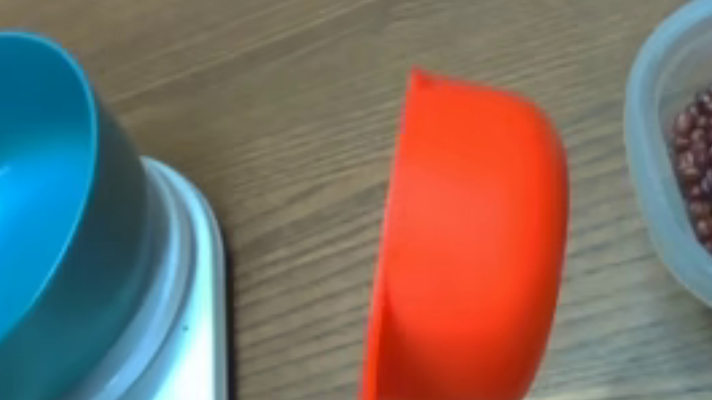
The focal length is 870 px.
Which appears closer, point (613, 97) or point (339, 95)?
point (613, 97)

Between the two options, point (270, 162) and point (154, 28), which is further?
point (154, 28)

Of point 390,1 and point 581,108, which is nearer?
point 581,108

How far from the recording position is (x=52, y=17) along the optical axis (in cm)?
55.3

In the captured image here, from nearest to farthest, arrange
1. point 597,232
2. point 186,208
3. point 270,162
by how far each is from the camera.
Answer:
point 597,232 → point 186,208 → point 270,162

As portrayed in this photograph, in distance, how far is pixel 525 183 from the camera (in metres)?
0.125

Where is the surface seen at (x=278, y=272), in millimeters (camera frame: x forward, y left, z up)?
(388, 34, -33)

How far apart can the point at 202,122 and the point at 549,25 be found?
179 mm

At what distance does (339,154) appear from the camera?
0.405m

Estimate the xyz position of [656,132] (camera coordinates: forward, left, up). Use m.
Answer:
(0.264, -0.092, 0.020)

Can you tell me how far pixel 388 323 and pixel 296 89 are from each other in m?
0.327

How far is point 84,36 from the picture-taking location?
53.1 centimetres

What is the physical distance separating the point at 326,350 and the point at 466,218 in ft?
0.805

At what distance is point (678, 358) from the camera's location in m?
0.298

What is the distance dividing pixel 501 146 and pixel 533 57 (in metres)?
0.273

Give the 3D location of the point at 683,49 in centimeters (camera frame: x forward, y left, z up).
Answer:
(28.0, -10.6, 4.8)

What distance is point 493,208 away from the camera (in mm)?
123

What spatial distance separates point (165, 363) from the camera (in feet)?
1.170

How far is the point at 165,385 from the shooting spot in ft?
1.158

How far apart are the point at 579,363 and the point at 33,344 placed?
0.634 ft

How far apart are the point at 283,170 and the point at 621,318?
0.175 meters

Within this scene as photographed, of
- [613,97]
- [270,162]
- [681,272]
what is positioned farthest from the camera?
[270,162]

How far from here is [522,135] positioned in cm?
13.0
